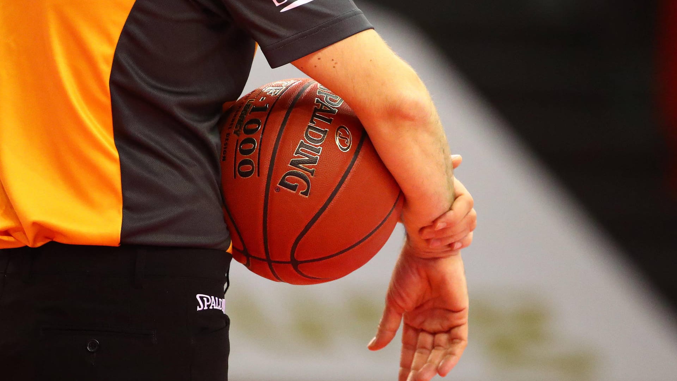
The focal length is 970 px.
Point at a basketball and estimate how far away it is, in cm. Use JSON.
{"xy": [304, 184], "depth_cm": 111.3}
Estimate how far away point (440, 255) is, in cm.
127.4
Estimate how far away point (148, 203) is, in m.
0.992
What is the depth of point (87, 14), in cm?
97.2
